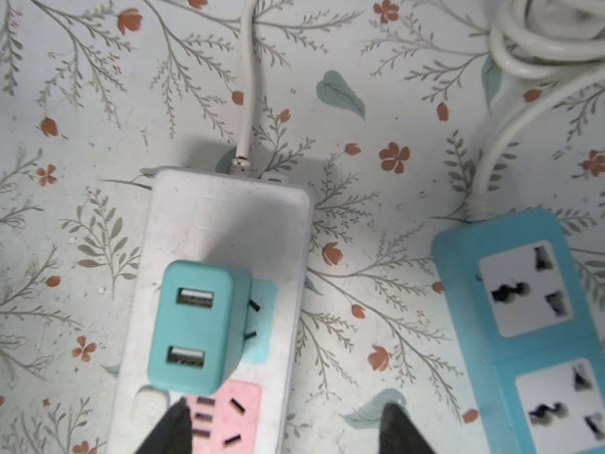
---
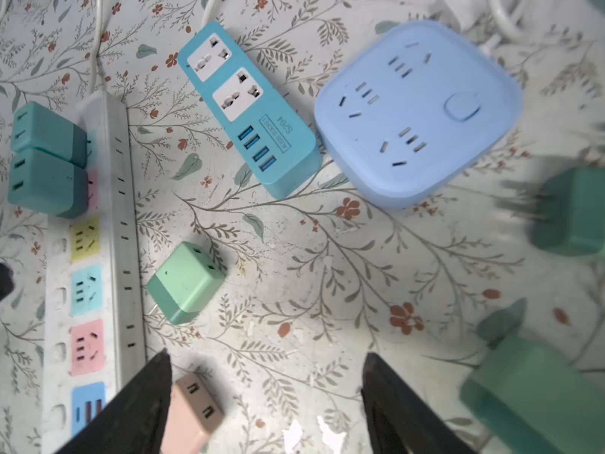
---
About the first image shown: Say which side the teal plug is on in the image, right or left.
Left

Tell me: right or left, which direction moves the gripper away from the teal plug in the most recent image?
Right

